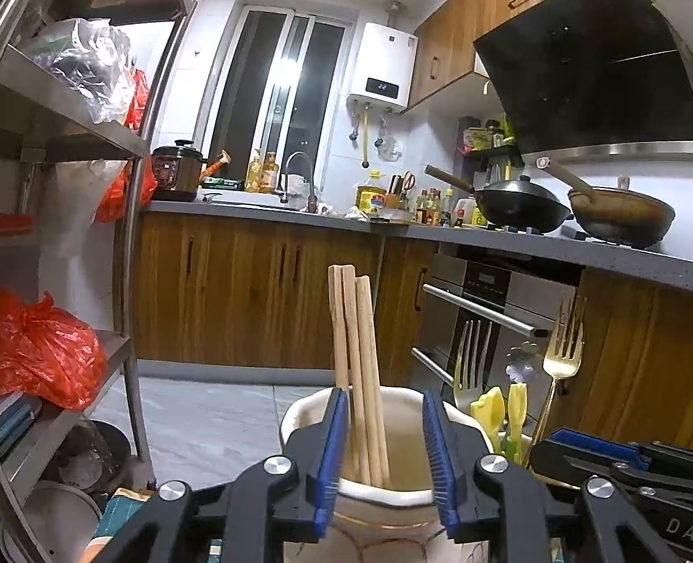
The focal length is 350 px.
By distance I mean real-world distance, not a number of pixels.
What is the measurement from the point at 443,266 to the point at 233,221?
0.86 meters

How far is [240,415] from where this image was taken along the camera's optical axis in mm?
1263

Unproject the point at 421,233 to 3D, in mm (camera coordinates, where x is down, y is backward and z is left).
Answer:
(-163, -1158, -250)

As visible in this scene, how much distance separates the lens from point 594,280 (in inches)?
19.98

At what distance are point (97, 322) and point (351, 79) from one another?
5.847ft

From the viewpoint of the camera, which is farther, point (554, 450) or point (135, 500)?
point (135, 500)

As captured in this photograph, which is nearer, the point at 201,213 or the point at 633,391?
the point at 633,391

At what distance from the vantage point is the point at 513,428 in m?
0.17

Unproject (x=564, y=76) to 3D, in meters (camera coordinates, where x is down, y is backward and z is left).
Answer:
(-0.765, -0.920, -0.745)

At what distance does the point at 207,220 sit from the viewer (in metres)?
1.36

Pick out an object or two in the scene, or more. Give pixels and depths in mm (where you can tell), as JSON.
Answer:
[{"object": "oven", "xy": [489, 305]}, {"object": "steel shelf rack", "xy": [126, 253], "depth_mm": 662}]

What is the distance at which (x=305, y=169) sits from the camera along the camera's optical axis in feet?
6.58

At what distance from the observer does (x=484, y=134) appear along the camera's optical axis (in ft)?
5.17

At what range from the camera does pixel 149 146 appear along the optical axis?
650 mm

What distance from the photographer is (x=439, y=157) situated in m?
1.88

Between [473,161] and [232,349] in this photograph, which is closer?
[232,349]

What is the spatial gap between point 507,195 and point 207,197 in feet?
4.71

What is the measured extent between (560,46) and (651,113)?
15.72 inches
